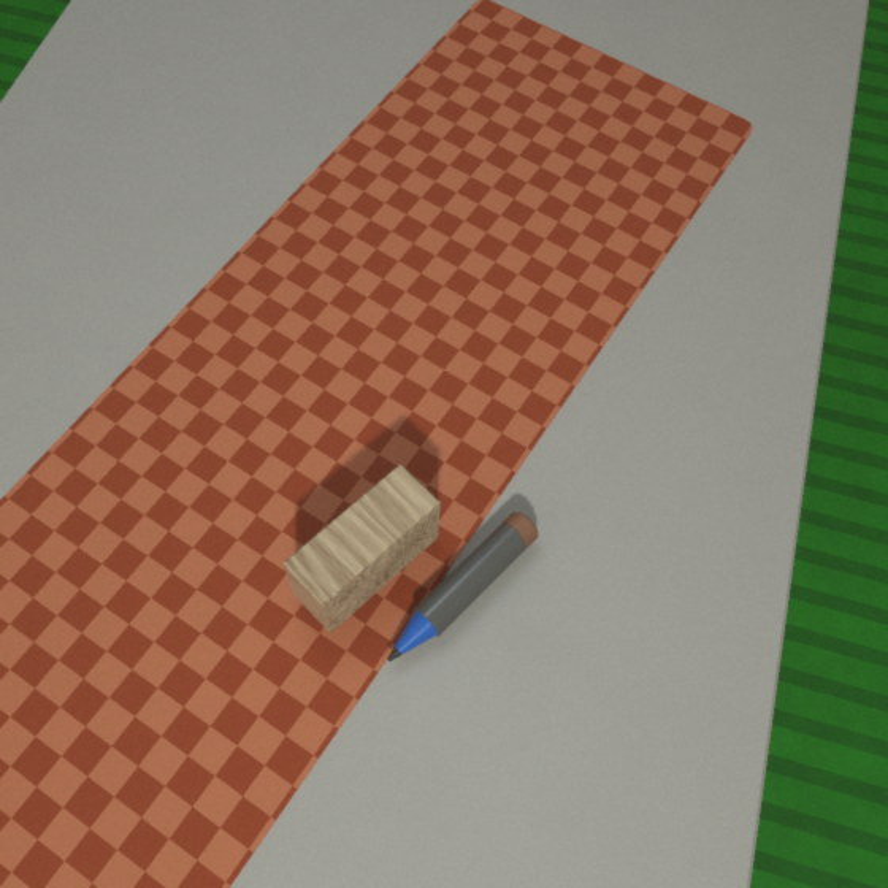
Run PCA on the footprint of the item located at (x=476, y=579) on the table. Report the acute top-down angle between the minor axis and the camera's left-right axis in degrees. 41°.
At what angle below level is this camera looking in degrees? 63°.
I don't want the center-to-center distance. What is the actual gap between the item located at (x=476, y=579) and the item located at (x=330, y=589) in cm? 2 centimeters.
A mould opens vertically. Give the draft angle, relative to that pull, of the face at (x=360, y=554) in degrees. 90°.
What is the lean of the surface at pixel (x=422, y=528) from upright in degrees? 1°.
